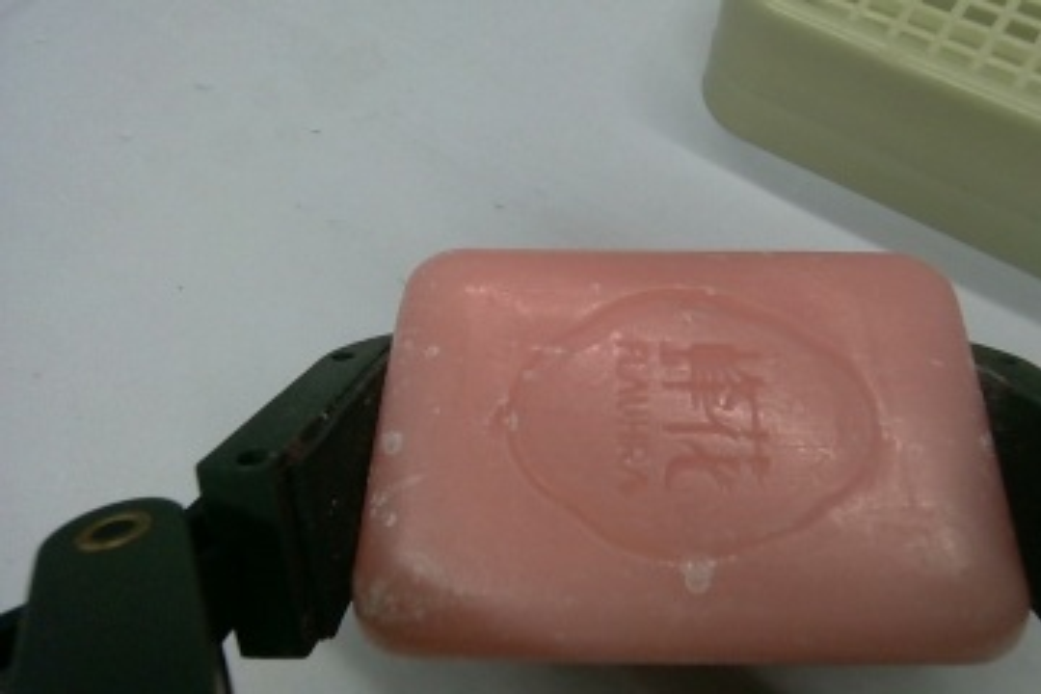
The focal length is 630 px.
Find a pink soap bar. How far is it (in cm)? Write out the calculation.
Pixel: (686, 478)
Opposite edges: (374, 456), (993, 456)
Apparent size = 993 − 374 = 619 px
Real size ≈ 7.2 cm
Distance = focal length × real size / apparent size = 630 × 7.2 / 619 = 7.3 cm
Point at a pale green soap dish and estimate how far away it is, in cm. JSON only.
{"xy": [1019, 117], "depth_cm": 11.2}
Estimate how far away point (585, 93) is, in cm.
15.9
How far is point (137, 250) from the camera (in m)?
0.140
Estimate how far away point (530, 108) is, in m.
0.157
